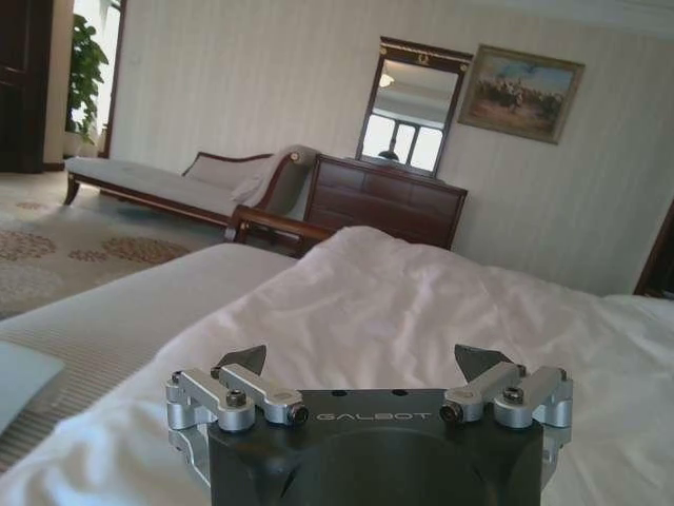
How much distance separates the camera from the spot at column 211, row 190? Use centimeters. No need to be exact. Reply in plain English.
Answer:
It's about 328 centimetres away.
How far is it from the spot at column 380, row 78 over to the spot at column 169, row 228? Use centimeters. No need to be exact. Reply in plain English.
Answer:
About 207 centimetres.
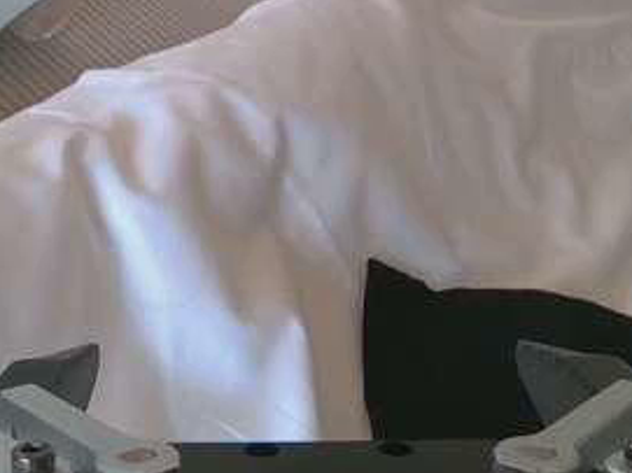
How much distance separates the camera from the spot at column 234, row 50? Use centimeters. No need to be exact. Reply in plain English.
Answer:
It's about 44 centimetres away.
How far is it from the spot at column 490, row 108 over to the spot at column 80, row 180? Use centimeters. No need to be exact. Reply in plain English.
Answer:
About 29 centimetres.
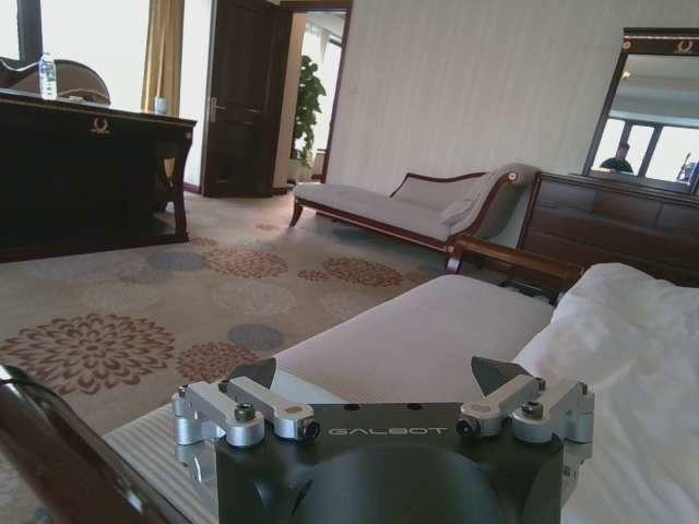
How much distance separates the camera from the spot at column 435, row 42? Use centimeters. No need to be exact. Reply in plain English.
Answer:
It's about 356 centimetres away.
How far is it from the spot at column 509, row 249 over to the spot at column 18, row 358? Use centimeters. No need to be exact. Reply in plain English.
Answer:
About 178 centimetres.
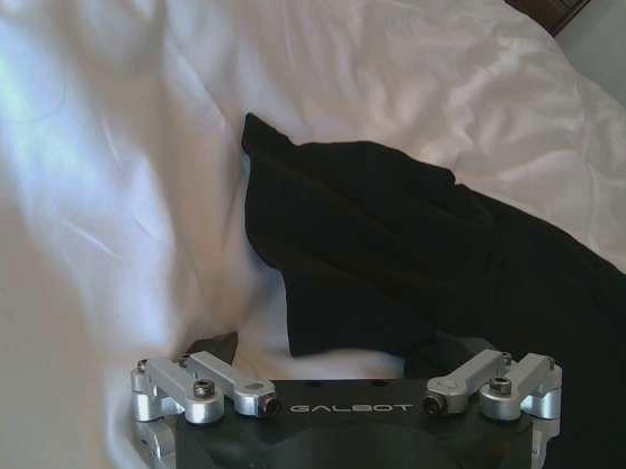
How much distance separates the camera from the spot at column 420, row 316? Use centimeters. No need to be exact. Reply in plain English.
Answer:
It's about 26 centimetres away.
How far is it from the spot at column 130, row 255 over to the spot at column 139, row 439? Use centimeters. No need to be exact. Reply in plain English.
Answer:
About 7 centimetres.
